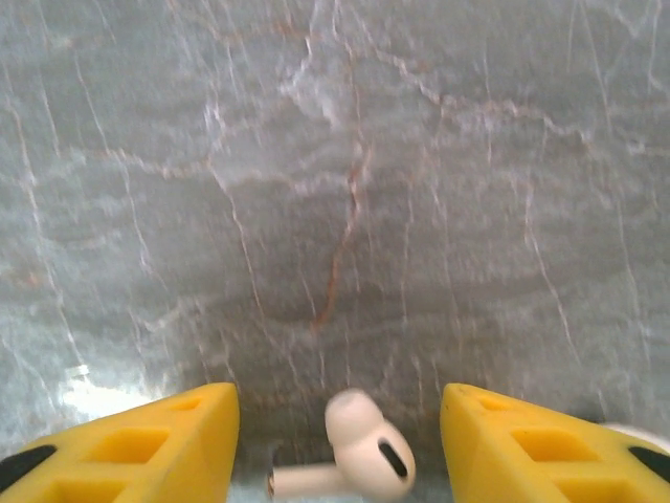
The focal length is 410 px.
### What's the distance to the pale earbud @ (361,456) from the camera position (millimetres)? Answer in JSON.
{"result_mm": 84}

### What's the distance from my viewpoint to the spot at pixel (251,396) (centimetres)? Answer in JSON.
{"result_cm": 9}

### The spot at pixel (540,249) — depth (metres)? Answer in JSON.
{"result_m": 0.09}

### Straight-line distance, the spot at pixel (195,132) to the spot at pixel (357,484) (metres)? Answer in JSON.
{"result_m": 0.08}

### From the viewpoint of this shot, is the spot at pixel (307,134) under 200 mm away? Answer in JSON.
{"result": true}

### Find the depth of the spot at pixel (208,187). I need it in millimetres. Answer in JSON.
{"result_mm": 90}

